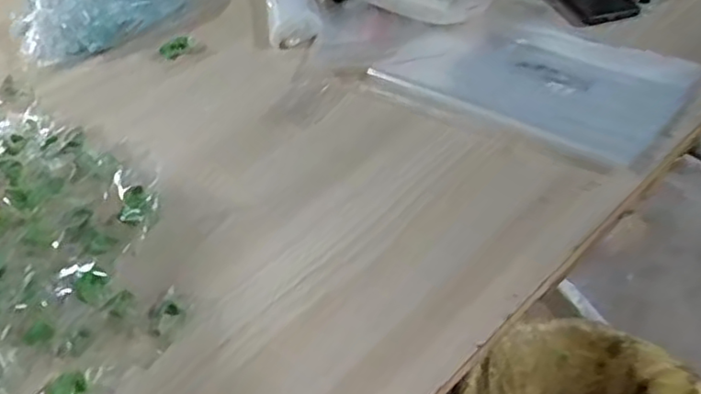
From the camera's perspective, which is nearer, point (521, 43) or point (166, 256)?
point (166, 256)

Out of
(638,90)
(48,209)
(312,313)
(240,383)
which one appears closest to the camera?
(240,383)

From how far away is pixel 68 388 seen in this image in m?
0.483

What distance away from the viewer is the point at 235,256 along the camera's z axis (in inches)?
22.93

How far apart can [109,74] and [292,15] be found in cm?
24.7

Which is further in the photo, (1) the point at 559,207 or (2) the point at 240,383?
(1) the point at 559,207

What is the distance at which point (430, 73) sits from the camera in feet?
2.324

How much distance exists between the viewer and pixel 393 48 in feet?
2.478

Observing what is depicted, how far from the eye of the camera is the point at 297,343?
0.508 metres

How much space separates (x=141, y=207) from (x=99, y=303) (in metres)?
0.102

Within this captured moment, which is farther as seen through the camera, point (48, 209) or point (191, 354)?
point (48, 209)

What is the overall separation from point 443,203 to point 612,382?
0.206 metres

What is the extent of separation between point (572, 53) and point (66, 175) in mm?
553

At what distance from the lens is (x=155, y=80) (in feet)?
2.708

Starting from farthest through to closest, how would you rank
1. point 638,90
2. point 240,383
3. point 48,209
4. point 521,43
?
point 521,43, point 638,90, point 48,209, point 240,383

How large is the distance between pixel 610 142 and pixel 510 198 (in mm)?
111

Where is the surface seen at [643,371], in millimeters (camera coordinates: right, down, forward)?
(227, 135, 509)

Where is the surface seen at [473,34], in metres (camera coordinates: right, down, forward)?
(0.142, -0.187, 0.750)

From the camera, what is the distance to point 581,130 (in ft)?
2.027

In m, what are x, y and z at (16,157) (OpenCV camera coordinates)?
(-0.331, -0.039, 0.645)

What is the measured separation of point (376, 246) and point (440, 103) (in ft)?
0.626

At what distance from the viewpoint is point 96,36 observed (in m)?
0.847

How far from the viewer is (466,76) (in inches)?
27.37
